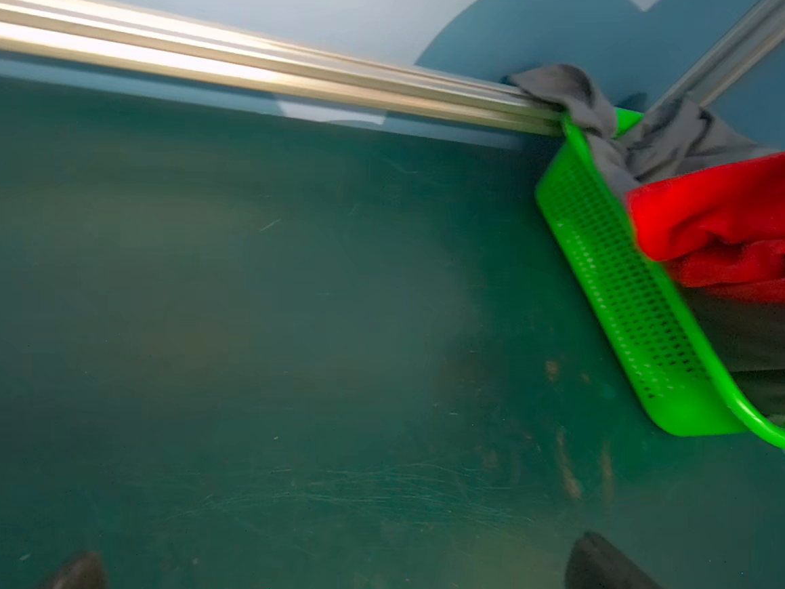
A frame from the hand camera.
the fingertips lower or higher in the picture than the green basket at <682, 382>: lower
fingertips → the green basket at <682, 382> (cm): 44.0
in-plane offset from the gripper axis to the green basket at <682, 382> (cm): 31.6 right and 16.5 down
